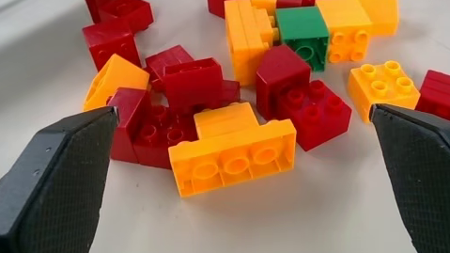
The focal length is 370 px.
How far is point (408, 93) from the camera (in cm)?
20.6
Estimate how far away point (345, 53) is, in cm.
25.2
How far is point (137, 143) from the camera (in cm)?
19.5
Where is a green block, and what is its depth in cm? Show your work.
Location: (303, 31)
Edges: (281, 41), (327, 38)
Apparent size = sqrt((327 - 281)^2 + (41 - 38)^2) = 46 px
True size ≈ 3.0 cm
Distance = focal length * true size / apparent size = 370 * 3.0 / 46 = 24.1 cm
